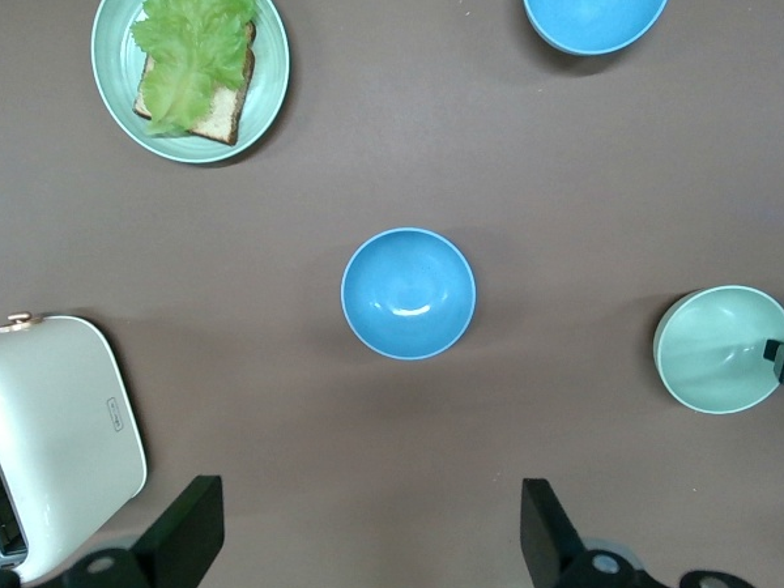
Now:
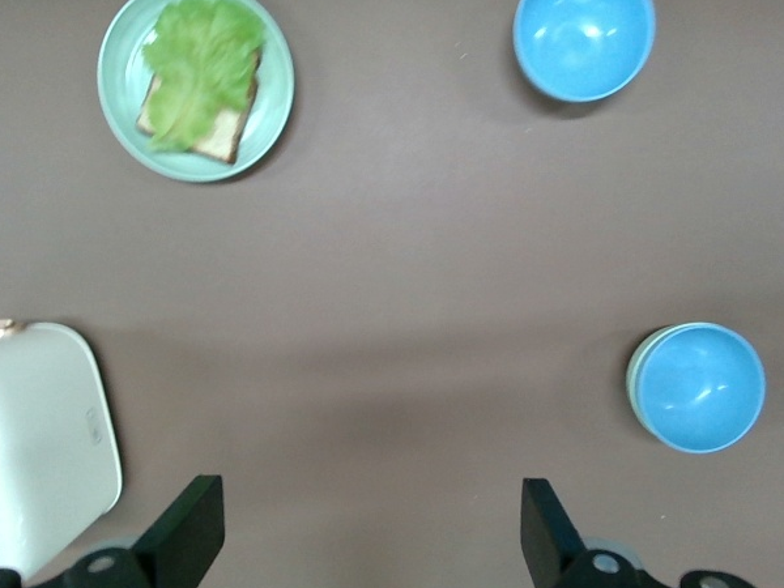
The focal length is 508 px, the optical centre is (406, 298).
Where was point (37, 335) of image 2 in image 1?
[52, 327]
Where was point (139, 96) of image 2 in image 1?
[135, 78]
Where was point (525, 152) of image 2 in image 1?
[538, 113]
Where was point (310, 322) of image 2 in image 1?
[321, 302]
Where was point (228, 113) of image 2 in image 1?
[225, 90]
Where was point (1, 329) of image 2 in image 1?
[18, 323]
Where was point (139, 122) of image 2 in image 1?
[136, 105]
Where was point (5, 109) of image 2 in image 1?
[5, 100]
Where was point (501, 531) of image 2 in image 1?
hidden
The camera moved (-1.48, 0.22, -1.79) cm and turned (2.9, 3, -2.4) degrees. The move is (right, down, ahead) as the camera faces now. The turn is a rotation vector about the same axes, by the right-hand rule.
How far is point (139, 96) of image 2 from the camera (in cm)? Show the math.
Match in image 1: (135, 78)
Lens distortion: small
Corrected for the turn = (135, 78) rotated by (-2.9, -3, 2.4) degrees = (115, 90)
Shift in x = 115 - 139 = -24 px
Pixels from centre = 115 - 406 = -291 px
Depth = (focal length × move right - pixels from centre × move ahead) / shift = (508 × (-1.48) - (-291) × (-1.79)) / (-24) = (-751.84 - 520.89) / (-24) = -1272.73 / (-24) = 53.0 cm
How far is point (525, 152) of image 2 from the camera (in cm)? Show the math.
Match in image 1: (538, 113)
Lens distortion: small
Corrected for the turn = (538, 113) rotated by (-2.9, -3, 2.4) degrees = (515, 149)
Shift in x = 515 - 525 = -10 px
Pixels from centre = 515 - 406 = 109 px
Depth = (focal length × move right - pixels from centre × move ahead) / shift = (508 × (-1.48) - 109 × (-1.79)) / (-10) = (-751.84 - (-195.11)) / (-10) = -556.73 / (-10) = 55.7 cm
